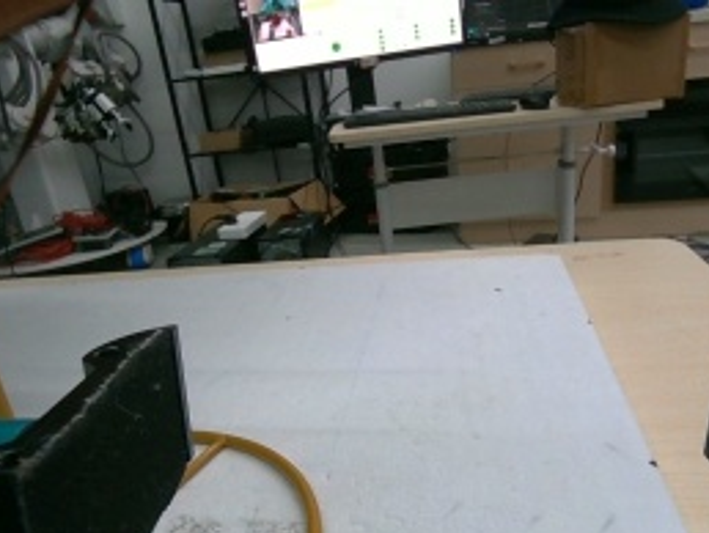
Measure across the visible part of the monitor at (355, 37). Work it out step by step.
Physical size ≈ 59.4 cm
Endpoints: (251, 37), (460, 37)
Size in the image = 460 − 251 = 209 px
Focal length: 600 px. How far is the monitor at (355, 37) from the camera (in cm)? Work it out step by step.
Distance = focal length × physical size / size in the image = 600 × 59.4 / 209 = 170.5 cm
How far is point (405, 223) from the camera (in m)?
2.00
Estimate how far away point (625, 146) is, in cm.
252.4
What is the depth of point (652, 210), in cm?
259.0
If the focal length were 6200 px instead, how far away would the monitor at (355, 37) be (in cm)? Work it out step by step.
Distance = focal length × physical size / size in the image = 6200 × 59.4 / 209 = 1762.1 cm
